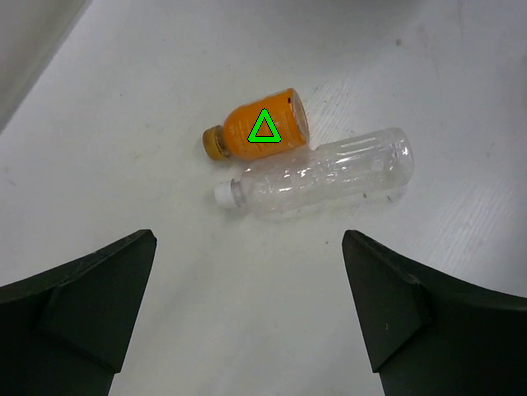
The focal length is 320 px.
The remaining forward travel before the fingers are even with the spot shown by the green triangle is 8 inches.
